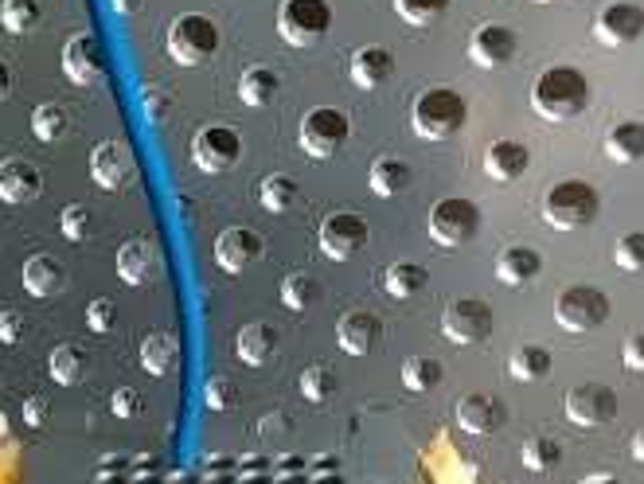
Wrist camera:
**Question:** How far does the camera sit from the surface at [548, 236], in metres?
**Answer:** 0.216 metres

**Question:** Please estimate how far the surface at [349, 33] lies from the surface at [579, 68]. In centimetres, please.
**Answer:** 3.9 centimetres

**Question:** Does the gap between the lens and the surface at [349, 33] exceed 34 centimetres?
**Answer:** nope

